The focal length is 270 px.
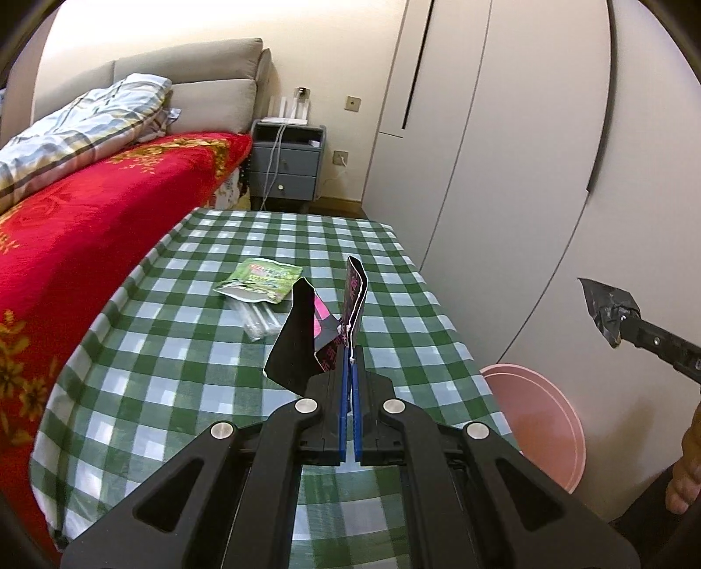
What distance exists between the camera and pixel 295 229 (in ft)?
1.791

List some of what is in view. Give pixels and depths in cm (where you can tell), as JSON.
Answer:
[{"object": "grey nightstand", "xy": [287, 164], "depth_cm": 111.7}, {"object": "red flowered blanket", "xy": [88, 219]}, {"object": "green packet", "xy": [259, 280]}, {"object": "green checked table", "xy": [219, 394], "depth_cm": 21.9}, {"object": "pink bin", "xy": [543, 420], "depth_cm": 33.8}]

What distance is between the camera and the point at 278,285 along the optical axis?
370mm

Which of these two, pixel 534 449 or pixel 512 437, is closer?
pixel 512 437

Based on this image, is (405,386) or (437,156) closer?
(405,386)

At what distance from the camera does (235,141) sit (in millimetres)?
895

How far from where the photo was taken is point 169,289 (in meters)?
0.316

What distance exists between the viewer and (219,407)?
0.682ft

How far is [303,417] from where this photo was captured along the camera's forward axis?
7.0cm

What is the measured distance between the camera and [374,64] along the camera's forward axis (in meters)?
1.152

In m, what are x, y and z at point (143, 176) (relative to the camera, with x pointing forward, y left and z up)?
(0.365, 0.392, 0.206)

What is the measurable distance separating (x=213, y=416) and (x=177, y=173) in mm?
511

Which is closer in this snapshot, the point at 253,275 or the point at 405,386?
the point at 405,386

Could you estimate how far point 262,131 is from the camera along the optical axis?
1.066 meters

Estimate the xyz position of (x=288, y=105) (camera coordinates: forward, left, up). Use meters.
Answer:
(1.220, 0.342, 0.999)

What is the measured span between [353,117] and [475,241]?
116.0 cm

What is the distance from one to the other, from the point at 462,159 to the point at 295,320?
2.347ft

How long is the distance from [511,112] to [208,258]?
27.60 inches
